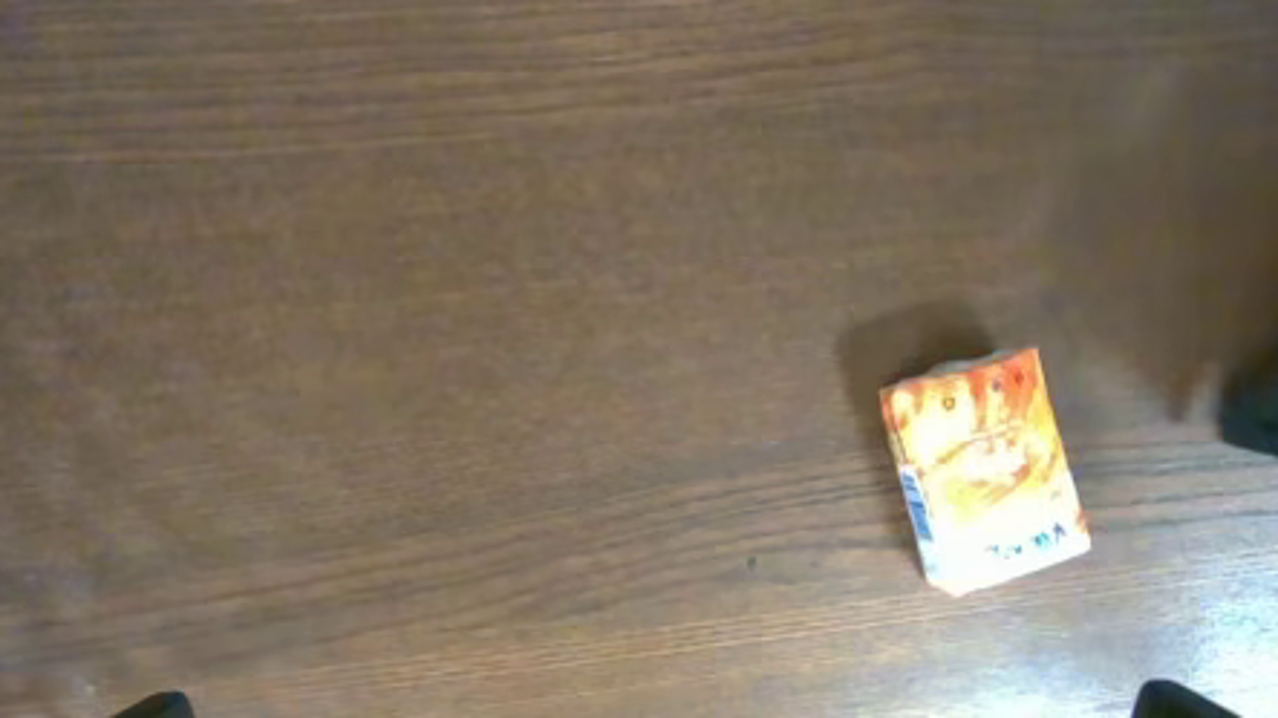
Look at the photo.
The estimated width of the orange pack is 2.2 inches.
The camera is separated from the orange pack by 12.4 inches.
